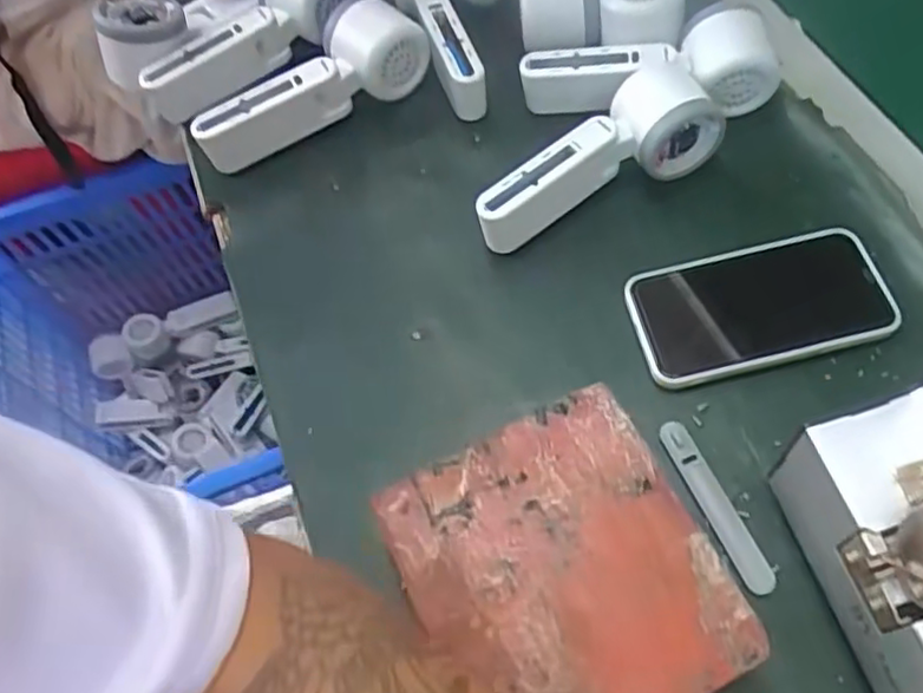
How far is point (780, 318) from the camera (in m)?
0.428
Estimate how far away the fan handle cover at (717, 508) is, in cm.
38.4
